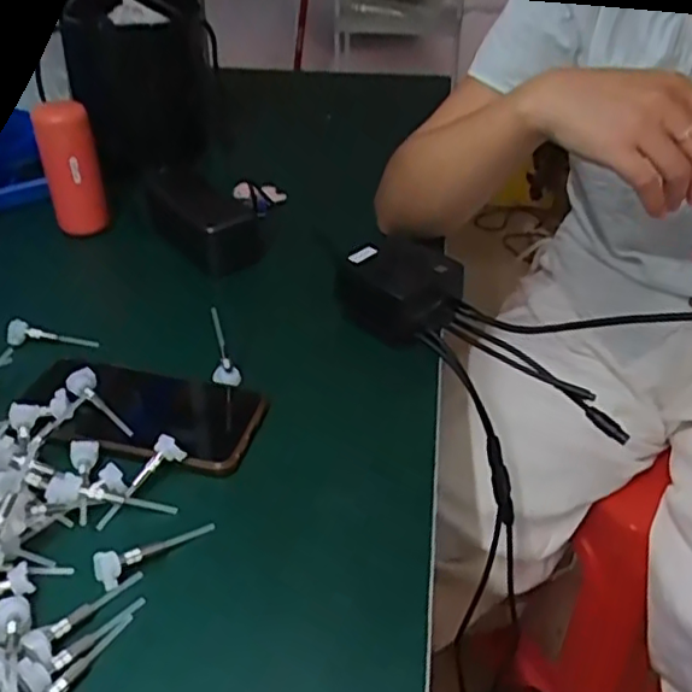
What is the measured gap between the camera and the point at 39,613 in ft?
1.225

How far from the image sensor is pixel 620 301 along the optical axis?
2.492ft

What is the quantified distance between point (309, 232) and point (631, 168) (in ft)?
0.848

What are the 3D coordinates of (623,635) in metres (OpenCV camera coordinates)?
(0.325, 0.339, 0.846)

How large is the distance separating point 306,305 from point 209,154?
1.202ft

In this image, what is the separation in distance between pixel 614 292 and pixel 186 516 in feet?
1.727

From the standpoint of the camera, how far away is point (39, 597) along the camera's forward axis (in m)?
0.380

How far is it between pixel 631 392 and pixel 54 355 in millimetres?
561

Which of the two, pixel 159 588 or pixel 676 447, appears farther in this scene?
pixel 676 447

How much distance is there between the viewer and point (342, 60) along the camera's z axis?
6.029 feet

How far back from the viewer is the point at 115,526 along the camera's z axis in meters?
0.417

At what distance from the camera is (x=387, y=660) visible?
0.359 m

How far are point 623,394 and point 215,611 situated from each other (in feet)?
1.733

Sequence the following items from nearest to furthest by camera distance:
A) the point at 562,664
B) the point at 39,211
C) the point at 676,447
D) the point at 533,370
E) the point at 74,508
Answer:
the point at 74,508, the point at 533,370, the point at 39,211, the point at 676,447, the point at 562,664

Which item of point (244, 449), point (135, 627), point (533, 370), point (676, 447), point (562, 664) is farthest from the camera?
point (562, 664)

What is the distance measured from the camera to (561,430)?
2.346 feet

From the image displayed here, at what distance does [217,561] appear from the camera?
404 mm

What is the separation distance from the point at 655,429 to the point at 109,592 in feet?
2.022

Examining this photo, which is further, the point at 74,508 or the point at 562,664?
the point at 562,664

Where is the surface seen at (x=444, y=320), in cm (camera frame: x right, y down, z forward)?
(7.6, -2.0, 56.1)

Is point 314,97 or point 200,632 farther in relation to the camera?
point 314,97

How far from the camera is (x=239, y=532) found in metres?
0.418

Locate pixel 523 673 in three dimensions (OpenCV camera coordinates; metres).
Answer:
(0.225, 0.414, 0.915)
